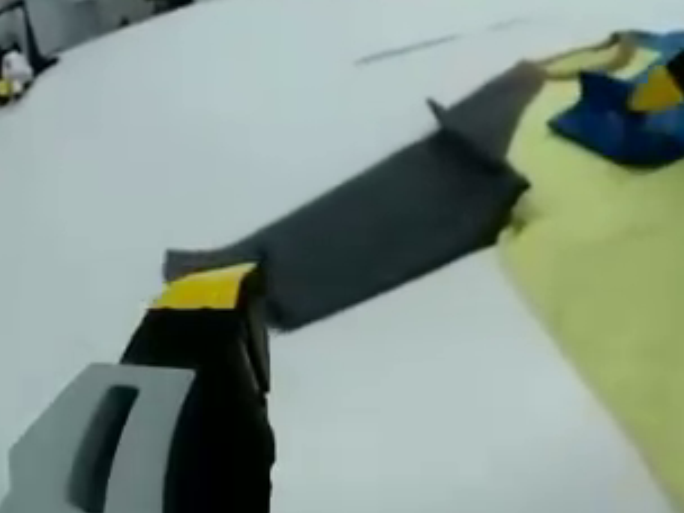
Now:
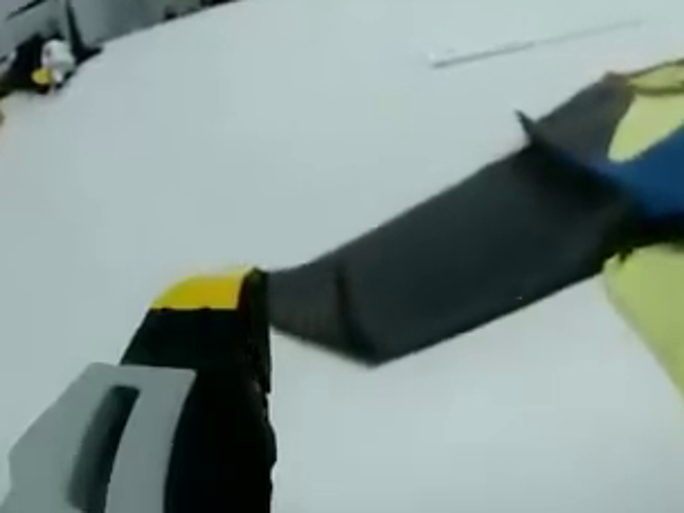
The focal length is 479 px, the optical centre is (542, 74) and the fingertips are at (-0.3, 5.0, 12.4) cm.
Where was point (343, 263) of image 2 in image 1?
[264, 243]
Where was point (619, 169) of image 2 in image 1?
[521, 150]
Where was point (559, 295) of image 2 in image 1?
[455, 265]
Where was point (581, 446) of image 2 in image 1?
[469, 406]
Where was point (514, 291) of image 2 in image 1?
[413, 262]
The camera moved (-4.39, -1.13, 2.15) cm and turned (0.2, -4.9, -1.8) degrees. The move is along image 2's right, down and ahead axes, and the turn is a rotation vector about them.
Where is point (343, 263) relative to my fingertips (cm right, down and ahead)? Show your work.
In image 1: (264, 243)
Lens distortion: too large to triangulate
Depth ≈ 27.8 cm
Right of the camera ≈ -13.1 cm
Down from the camera ≈ 12.5 cm
From the fingertips = (right, down, depth) - fingertips = (-13.1, 12.5, 27.8) - (-0.3, 5.0, 12.4) = (-12.8, 7.5, 15.4) cm
Between the fingers? no
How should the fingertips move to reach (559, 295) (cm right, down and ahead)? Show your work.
In image 1: (455, 265)
Lens distortion: too large to triangulate
Depth ≈ 26.6 cm
Right of the camera ≈ 1.0 cm
Down from the camera ≈ 13.3 cm
From the fingertips = (right, down, depth) - fingertips = (1.0, 13.3, 26.6) - (-0.3, 5.0, 12.4) = (1.3, 8.3, 14.2) cm
Between the fingers? no
